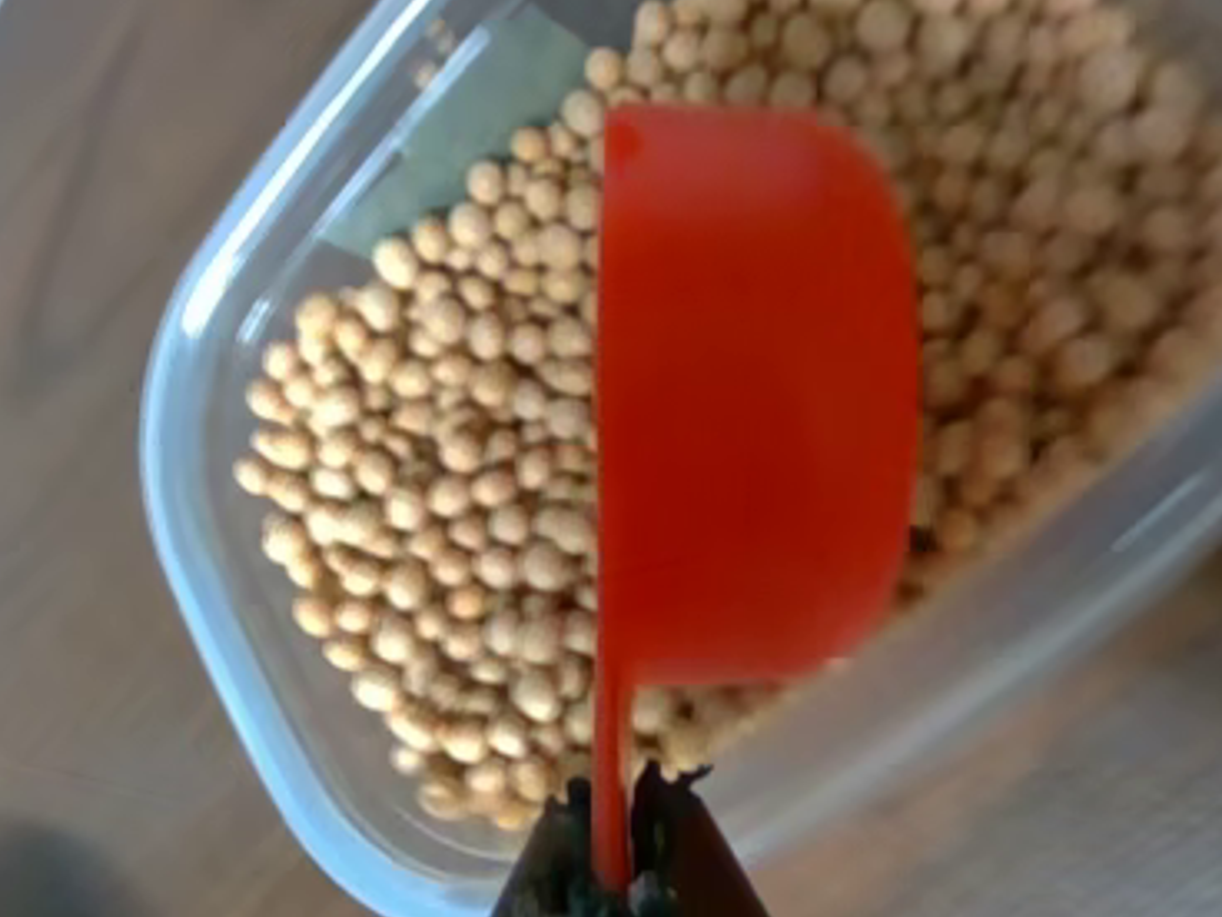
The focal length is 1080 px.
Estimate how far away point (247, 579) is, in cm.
16.7
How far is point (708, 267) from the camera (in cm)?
9.2
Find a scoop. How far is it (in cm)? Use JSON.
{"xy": [755, 264], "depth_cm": 9.2}
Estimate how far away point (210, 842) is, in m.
0.266
